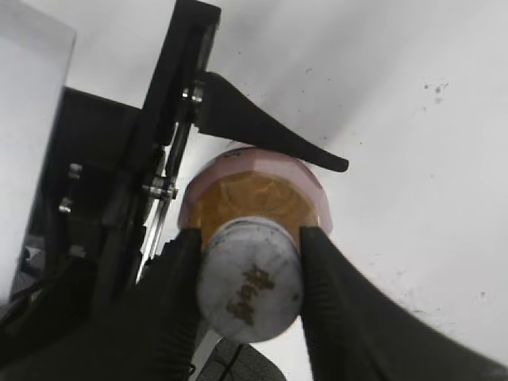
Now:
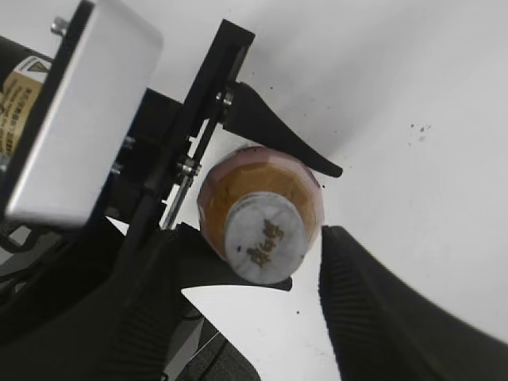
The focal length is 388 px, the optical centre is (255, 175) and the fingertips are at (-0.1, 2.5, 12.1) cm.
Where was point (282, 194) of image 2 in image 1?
[272, 215]
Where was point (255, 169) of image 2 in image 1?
[239, 181]
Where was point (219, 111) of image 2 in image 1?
[188, 111]
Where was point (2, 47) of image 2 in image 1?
out of view
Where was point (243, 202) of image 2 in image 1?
[221, 235]
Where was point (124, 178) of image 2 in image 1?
[77, 216]
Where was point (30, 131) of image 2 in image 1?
out of view
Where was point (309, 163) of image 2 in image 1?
[307, 159]
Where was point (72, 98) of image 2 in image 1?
out of view
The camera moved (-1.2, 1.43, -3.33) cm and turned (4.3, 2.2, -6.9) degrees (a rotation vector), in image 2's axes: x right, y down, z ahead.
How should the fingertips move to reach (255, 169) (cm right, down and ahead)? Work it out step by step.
Match in image 1: (239, 181)
Lens distortion: small
Corrected for the turn = (239, 181) rotated by (-4.3, -2.2, 6.9) degrees = (222, 207)
Shift in y = 207 - 169 = 38 px
Pixels from centre = 207 - 175 = 32 px
Depth = (focal length · move down - pixels from centre · move ahead) / shift = (388 · 1.43 - 32 · (-3.33)) / 38 = (554.84 - (-106.56)) / 38 = 661.4 / 38 = 17.4 cm
Right of the camera = (x - centre x) · depth / focal length = (255 - 255) · 17.4 / 388 = 0.0 cm
Down from the camera = (y - centre y) · depth / focal length = (169 - 175) · 17.4 / 388 = -0.3 cm
Offset = (right, down, depth) - fingertips = (0.0, -0.3, 17.4) - (-0.1, 2.5, 12.1) = (0.1, -2.8, 5.3) cm
If I closed now, would that point be between the fingertips? no
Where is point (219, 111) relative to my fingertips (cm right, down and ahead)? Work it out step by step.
Match in image 1: (188, 111)
Lens distortion: small
Corrected for the turn = (188, 111) rotated by (-4.3, -2.2, 6.9) degrees = (180, 132)
Shift in x = 180 - 219 = -39 px
Pixels from centre = 180 - 255 = -75 px
Depth = (focal length · move right - pixels from centre · move ahead) / shift = (388 · (-1.2) - (-75) · (-3.33)) / (-39) = (-465.6 - 249.75) / (-39) = -715.35 / (-39) = 18.3 cm
Right of the camera = (x - centre x) · depth / focal length = (219 - 255) · 18.3 / 388 = -1.7 cm
Down from the camera = (y - centre y) · depth / focal length = (111 - 175) · 18.3 / 388 = -3.0 cm
Offset = (right, down, depth) - fingertips = (-1.7, -3.0, 18.3) - (-0.1, 2.5, 12.1) = (-1.6, -5.5, 6.2) cm
If I closed now, would that point be between the fingertips? no
